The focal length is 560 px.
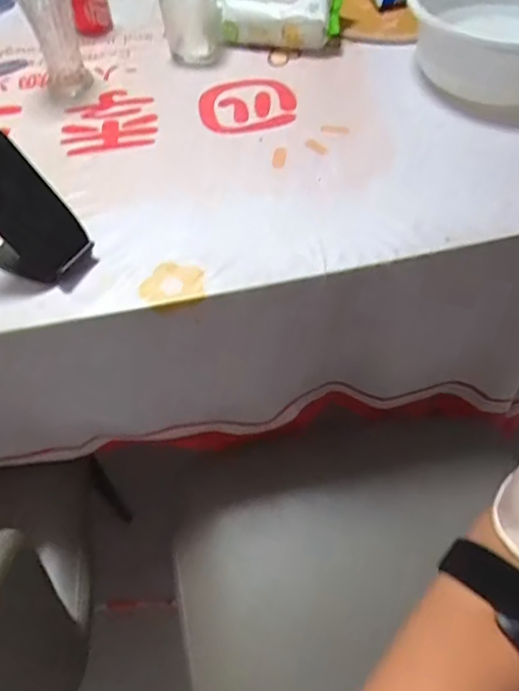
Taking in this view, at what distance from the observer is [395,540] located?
0.71m

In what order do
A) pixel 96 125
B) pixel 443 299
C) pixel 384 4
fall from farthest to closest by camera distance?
pixel 384 4, pixel 96 125, pixel 443 299

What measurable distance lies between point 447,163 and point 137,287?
1.256 ft

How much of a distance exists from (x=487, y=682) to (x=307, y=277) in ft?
1.20

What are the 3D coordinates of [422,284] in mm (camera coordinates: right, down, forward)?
(172, -64, 592)

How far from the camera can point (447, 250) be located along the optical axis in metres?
0.55

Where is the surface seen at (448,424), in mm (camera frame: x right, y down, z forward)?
(256, 107, 758)

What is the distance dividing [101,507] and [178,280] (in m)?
0.66

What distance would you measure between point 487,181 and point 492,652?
1.766 feet

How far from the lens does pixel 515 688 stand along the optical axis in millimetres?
234

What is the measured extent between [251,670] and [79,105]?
2.340 ft

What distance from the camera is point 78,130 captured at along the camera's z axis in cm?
68.4

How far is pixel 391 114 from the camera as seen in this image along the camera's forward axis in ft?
2.26

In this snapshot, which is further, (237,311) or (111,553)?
(111,553)

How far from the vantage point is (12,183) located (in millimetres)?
497

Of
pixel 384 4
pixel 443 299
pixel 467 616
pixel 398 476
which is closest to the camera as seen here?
pixel 467 616

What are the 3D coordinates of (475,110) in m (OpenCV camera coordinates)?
(0.266, -0.289, 0.691)

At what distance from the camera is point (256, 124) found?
0.68 m

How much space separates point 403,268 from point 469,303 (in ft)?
0.39

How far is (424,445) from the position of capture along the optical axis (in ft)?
2.46

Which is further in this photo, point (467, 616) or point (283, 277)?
point (283, 277)

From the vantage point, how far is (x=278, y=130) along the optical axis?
0.66 meters

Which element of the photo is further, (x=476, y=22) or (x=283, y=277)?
(x=476, y=22)
